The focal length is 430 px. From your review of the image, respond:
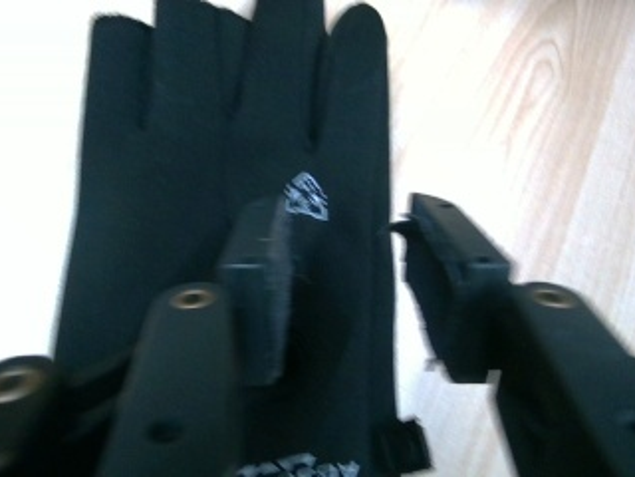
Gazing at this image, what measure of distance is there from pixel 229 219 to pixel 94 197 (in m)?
0.043

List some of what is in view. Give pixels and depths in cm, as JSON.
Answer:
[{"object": "glove", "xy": [237, 167], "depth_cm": 15.6}]

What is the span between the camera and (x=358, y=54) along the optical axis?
17.9 cm

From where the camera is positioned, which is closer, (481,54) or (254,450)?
(254,450)

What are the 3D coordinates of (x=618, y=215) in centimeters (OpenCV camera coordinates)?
(13.2, -1.0, 18.7)

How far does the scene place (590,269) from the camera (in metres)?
0.175

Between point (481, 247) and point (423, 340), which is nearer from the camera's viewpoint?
point (481, 247)

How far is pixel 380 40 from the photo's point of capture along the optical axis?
184 millimetres

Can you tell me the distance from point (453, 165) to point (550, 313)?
0.383ft

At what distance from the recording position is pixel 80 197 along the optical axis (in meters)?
0.139

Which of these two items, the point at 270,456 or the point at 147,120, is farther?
the point at 147,120

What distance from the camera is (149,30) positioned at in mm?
167

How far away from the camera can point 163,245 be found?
0.137 m

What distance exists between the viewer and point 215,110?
0.161 metres

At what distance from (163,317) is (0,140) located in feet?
0.396

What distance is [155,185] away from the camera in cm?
14.3

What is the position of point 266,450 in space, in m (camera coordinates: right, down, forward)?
(-0.014, 0.059, 0.119)

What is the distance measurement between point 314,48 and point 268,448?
0.485 feet
